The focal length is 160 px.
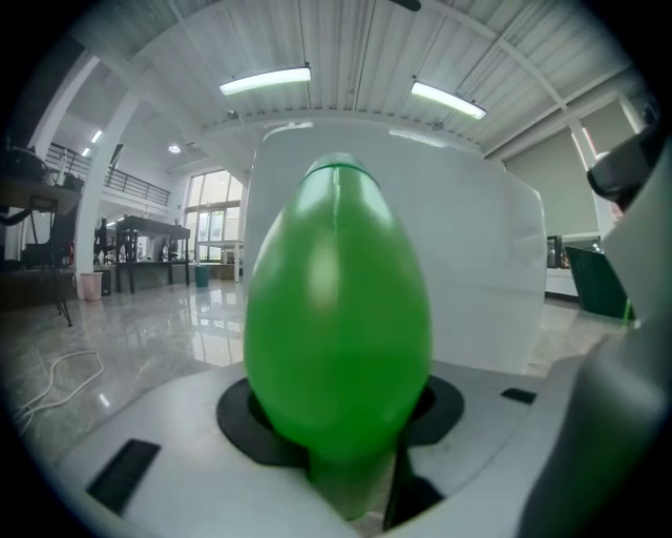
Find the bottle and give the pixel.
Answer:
[336, 315]

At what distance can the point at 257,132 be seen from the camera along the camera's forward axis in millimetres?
2454

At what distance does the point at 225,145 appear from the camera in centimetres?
261.6

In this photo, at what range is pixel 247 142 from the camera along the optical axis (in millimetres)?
2680
